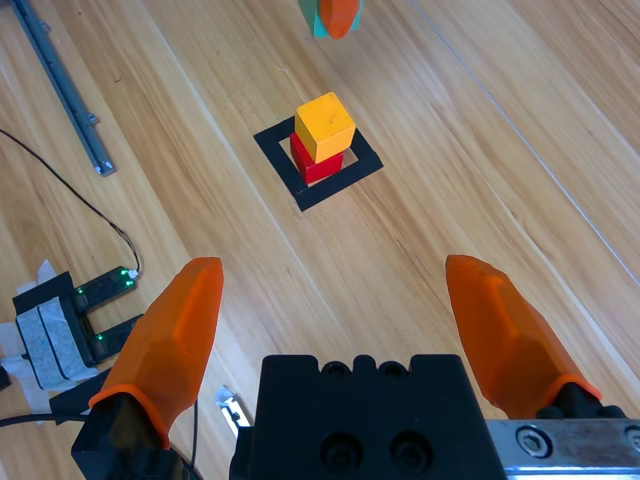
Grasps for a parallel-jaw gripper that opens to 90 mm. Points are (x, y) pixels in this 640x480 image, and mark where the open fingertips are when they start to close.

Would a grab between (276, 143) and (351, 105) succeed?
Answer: Yes

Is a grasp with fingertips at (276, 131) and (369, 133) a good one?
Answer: Yes

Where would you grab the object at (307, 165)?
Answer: [[279, 133], [367, 135]]

